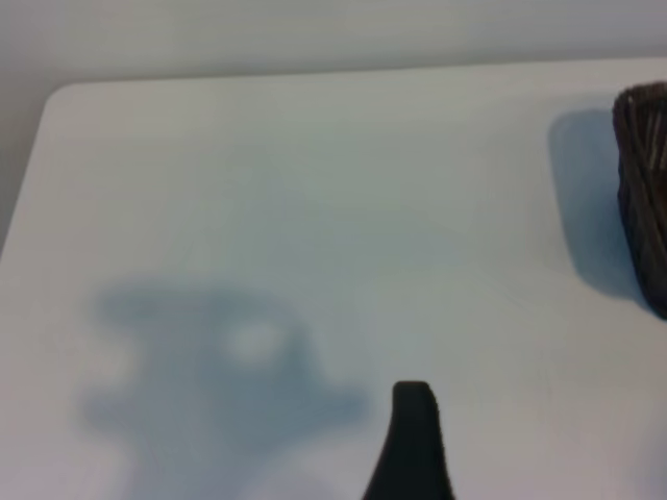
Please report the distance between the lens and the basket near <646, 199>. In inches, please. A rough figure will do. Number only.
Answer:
18
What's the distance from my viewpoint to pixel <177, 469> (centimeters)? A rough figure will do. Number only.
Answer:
40
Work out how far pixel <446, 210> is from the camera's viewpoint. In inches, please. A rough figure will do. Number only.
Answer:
20
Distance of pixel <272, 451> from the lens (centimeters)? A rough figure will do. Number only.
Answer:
40
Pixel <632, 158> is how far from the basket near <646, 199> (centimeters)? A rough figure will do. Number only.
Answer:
4
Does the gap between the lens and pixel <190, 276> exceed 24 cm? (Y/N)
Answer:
Y
